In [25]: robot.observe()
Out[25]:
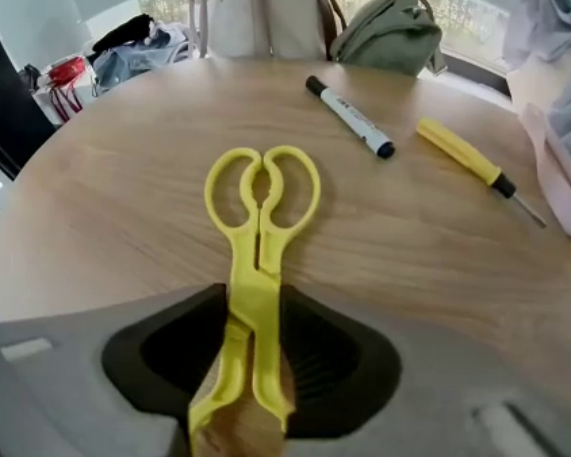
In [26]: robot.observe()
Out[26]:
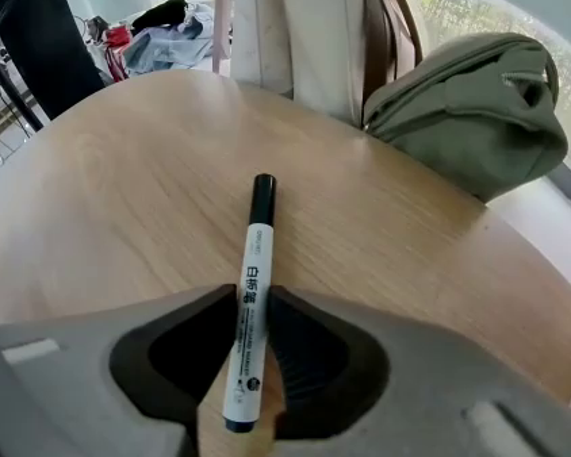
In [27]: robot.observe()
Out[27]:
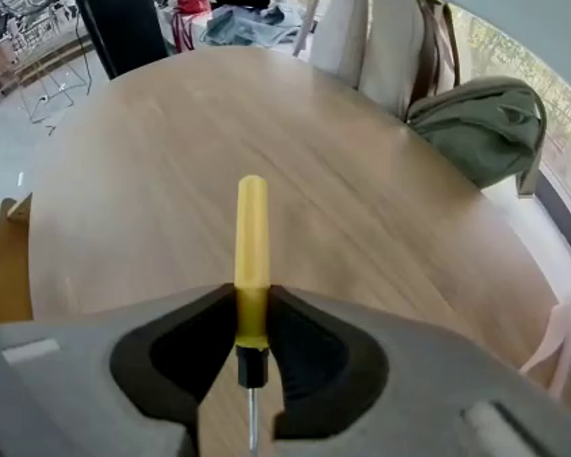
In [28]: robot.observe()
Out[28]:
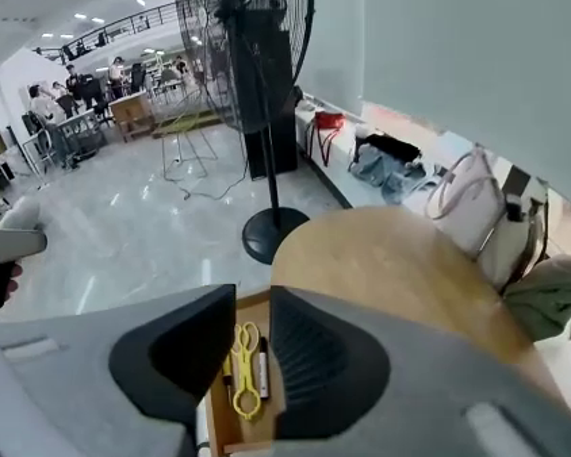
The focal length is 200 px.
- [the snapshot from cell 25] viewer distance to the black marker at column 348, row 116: 17 cm.
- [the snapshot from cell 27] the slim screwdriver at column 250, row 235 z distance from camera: 12 cm.
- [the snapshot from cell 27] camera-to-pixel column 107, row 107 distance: 22 cm.
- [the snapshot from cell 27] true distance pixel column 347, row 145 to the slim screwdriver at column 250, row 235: 17 cm.
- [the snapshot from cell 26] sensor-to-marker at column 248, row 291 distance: 11 cm.
